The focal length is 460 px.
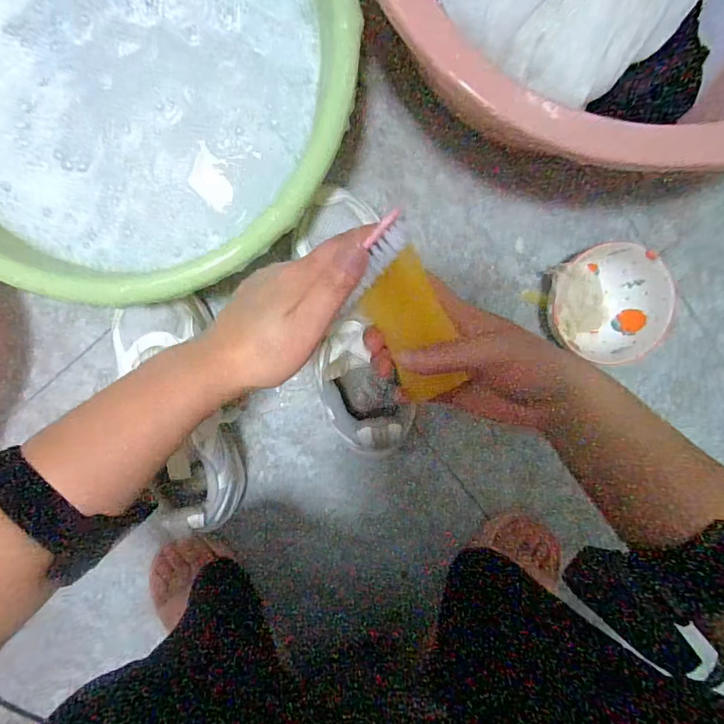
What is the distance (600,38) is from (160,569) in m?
0.605

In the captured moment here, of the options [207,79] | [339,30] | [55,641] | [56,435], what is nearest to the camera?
[56,435]

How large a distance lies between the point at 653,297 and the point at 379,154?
298mm

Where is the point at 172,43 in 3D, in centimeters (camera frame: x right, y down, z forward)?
(-15.2, -25.1, 37.5)

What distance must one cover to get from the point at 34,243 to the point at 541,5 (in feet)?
1.425

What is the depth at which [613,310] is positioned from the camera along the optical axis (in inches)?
19.48

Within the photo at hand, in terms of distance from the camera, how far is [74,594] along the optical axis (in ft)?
1.554

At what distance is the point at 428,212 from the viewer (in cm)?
48.6

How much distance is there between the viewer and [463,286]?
49.2 centimetres

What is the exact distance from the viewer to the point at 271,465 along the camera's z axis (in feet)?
1.603

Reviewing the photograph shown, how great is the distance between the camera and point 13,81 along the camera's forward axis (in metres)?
0.368

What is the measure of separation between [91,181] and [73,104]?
0.060 m

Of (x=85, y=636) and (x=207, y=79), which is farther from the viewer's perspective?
(x=85, y=636)

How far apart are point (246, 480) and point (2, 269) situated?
28.6 cm

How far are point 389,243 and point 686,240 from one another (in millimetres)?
410

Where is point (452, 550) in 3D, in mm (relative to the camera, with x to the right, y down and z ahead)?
(75, 163, 390)

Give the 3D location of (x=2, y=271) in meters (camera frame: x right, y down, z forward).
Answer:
(-0.273, -0.068, 0.336)

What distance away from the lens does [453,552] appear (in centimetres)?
38.9

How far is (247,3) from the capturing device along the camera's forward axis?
37.6cm

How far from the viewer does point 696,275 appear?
0.521 metres

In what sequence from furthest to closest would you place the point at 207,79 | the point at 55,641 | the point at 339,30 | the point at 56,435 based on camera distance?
the point at 55,641 → the point at 207,79 → the point at 339,30 → the point at 56,435

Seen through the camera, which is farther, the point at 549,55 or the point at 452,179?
the point at 452,179

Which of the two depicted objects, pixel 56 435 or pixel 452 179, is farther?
pixel 452 179
